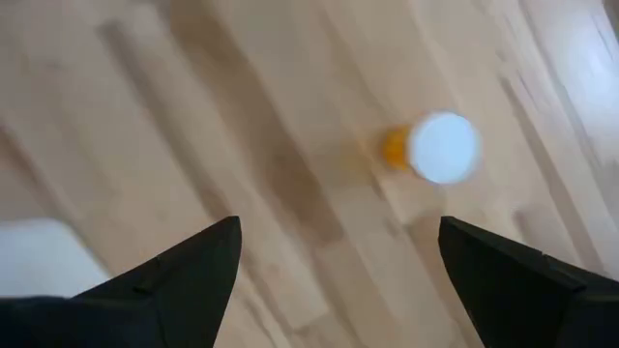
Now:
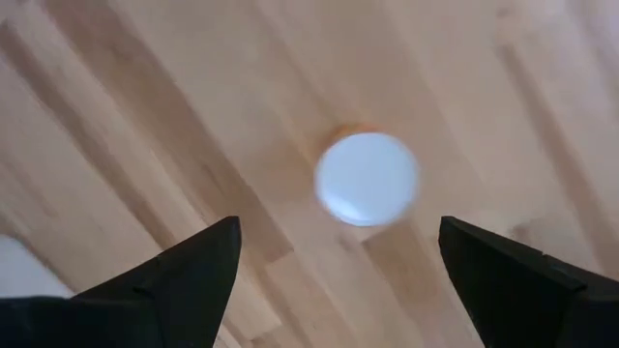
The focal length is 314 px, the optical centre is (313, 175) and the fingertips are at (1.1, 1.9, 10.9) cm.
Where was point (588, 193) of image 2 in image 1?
[563, 189]
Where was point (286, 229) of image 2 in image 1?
[342, 215]
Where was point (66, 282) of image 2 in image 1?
[107, 272]
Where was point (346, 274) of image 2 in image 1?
[390, 255]
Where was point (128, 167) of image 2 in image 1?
[203, 155]
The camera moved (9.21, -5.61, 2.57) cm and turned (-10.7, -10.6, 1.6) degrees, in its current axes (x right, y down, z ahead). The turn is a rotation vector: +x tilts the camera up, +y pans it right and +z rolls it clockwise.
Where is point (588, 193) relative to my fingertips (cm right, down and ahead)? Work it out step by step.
In image 1: (563, 189)
Lens distortion: small
Corrected for the turn = (563, 189) rotated by (10.7, 10.6, -1.6) degrees = (680, 117)
Shift in x = 680 - 588 = 92 px
Pixels from centre = 680 - 313 = 367 px
Depth = (focal length * move right - pixels from centre * move ahead) / shift = (314 * 9.21 - 367 * 2.57) / 92 = (2891.94 - 943.19) / 92 = 1948.75 / 92 = 21.2 cm
Right of the camera ~ 18.8 cm
Down from the camera ~ 1.3 cm
Offset = (right, down, depth) - fingertips = (18.8, 1.3, 21.2) - (1.1, 1.9, 10.9) = (17.7, -0.6, 10.3) cm
Would the fingertips close on that exact spot? no
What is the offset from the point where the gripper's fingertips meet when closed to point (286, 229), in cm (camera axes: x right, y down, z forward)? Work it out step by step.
In image 1: (342, 215)
Lens distortion: small
Corrected for the turn = (342, 215) rotated by (10.7, 10.6, -1.6) degrees = (402, 155)
Shift in x = 402 - 286 = 116 px
Pixels from centre = 402 - 313 = 89 px
Depth = (focal length * move right - pixels from centre * move ahead) / shift = (314 * 9.21 - 89 * 2.57) / 116 = (2891.94 - 228.73) / 116 = 2663.21 / 116 = 23.0 cm
Right of the camera = (x - centre x) * depth / focal length = (286 - 313) * 23.0 / 314 = -2.0 cm
Down from the camera = (y - centre y) * depth / focal length = (229 - 175) * 23.0 / 314 = 4.0 cm
Offset = (right, down, depth) - fingertips = (-2.0, 4.0, 23.0) - (1.1, 1.9, 10.9) = (-3.1, 2.1, 12.1) cm
Would the fingertips close on that exact spot? no
